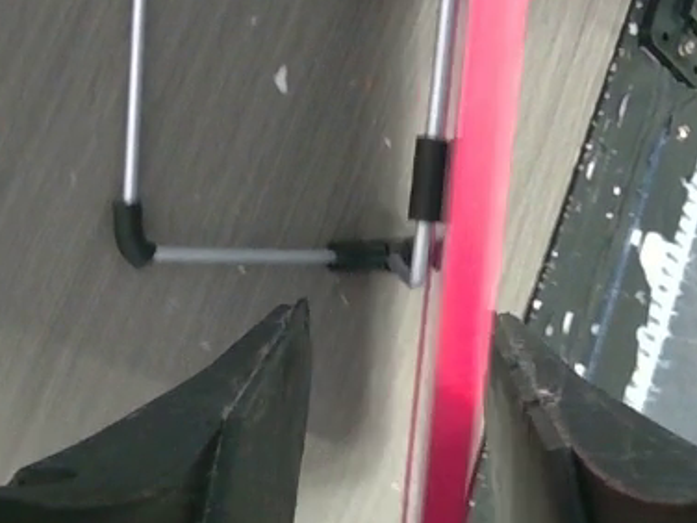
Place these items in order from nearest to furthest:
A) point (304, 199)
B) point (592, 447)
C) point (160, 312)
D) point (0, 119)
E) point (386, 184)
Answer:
1. point (592, 447)
2. point (0, 119)
3. point (160, 312)
4. point (304, 199)
5. point (386, 184)

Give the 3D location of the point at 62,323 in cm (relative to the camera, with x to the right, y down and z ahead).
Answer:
(-10.4, 2.2, 30.2)

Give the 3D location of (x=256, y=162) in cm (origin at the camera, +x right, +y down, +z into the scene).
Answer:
(-3.8, -4.2, 34.1)

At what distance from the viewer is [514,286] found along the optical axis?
0.439 metres

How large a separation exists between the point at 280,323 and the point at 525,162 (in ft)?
1.088

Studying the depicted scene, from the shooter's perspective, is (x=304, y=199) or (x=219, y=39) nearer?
(x=219, y=39)

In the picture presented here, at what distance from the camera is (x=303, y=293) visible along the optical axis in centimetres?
36.1

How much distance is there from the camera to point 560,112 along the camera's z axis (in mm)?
448

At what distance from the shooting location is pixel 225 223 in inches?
13.20

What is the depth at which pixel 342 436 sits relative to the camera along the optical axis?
1.246 ft

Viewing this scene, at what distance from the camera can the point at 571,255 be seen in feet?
1.520

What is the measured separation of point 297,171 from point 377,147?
1.77 inches

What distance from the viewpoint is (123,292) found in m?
0.314

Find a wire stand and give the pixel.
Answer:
(139, 91)

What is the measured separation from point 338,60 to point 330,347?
13.1 centimetres

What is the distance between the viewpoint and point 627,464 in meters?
0.074

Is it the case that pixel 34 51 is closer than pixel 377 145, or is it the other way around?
pixel 34 51

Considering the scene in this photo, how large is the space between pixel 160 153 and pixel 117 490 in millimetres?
263
